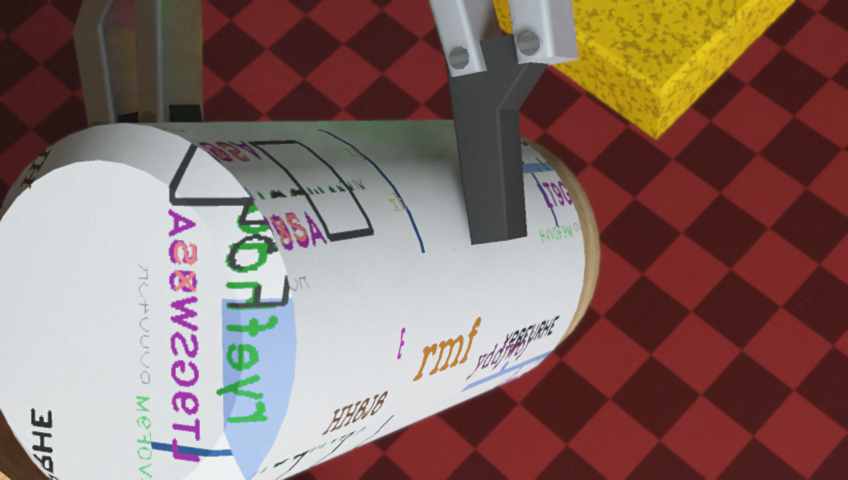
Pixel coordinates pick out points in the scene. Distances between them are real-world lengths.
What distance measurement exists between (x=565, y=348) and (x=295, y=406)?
103.9 cm

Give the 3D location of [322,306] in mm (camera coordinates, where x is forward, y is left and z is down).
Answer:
(218, 16, 11)

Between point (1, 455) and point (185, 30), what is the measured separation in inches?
4.05

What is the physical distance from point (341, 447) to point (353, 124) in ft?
0.226

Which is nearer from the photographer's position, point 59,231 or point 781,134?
point 59,231

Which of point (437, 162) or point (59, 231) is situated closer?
point (59, 231)

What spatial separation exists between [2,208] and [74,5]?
130.3cm

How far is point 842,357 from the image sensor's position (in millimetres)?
1213

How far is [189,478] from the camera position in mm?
216

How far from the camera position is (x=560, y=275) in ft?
1.016

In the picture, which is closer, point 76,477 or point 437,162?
point 76,477

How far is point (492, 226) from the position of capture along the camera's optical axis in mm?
266

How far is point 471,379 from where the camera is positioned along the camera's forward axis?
28.6cm

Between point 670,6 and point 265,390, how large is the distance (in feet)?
0.934

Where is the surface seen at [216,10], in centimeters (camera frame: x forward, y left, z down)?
(145.5, 22.5, -24.9)

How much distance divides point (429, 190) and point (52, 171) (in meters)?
0.075

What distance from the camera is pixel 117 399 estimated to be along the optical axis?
22.1 cm

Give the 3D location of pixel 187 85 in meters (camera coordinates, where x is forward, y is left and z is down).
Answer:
(0.305, 0.054, -0.035)

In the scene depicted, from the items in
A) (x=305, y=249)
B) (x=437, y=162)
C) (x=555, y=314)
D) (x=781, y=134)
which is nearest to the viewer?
(x=305, y=249)

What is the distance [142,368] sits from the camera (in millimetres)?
218

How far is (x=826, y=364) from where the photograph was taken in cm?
121.1

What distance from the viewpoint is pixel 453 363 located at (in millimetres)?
269

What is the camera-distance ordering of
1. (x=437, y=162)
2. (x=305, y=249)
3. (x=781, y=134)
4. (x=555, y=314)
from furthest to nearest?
(x=781, y=134) > (x=555, y=314) > (x=437, y=162) > (x=305, y=249)
